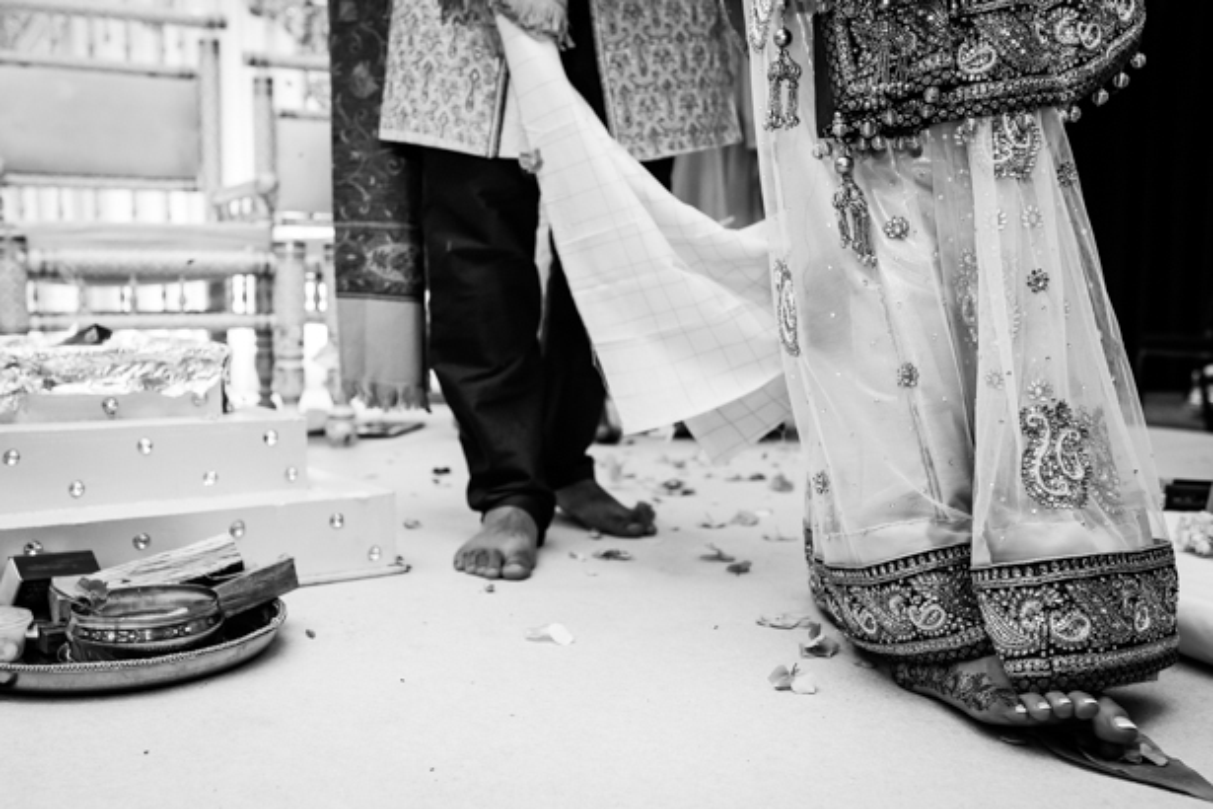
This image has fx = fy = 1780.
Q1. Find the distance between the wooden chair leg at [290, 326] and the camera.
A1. 3471 millimetres

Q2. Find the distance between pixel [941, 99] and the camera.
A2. 1629 millimetres

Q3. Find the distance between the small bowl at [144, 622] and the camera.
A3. 1683 millimetres

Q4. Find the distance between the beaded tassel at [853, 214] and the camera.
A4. 1706 millimetres

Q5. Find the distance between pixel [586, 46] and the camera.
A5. 2283 millimetres

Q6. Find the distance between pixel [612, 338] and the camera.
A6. 2052 millimetres

